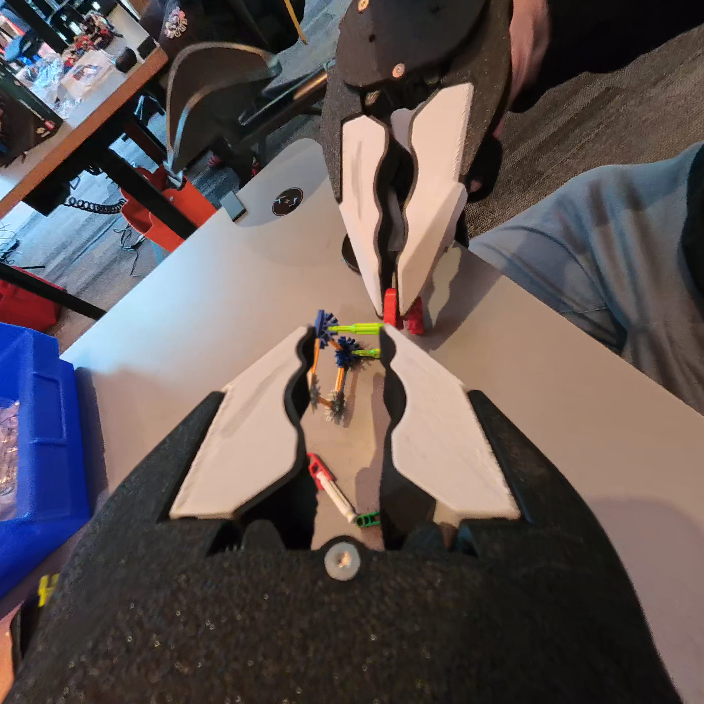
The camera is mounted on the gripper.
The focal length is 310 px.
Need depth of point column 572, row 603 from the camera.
Somewhere near 49mm.
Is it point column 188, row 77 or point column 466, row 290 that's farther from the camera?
Point column 188, row 77 is farther.
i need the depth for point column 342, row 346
About 201mm.
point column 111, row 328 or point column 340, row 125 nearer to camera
Going with point column 340, row 125.
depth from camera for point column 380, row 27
Depth: 152mm.
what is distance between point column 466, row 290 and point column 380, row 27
Roughly 137mm.
